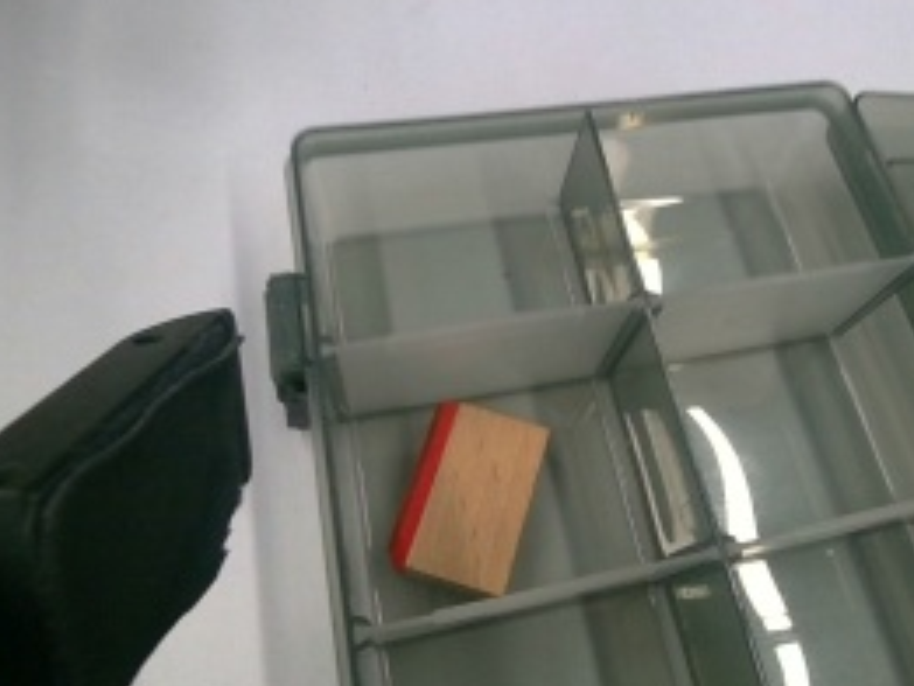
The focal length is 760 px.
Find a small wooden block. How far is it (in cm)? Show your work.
Location: (478, 498)
Edges: (444, 581), (495, 410)
Size in the image = √((495 - 444)² + (581 - 410)²) = 178 px
Actual size ≈ 3.5 cm
Depth = focal length · actual size / size in the image = 760 · 3.5 / 178 = 14.9 cm
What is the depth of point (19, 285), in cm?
17.8
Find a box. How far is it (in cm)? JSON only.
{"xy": [313, 222], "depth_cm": 15.1}
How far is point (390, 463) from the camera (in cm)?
17.0
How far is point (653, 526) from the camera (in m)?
0.171
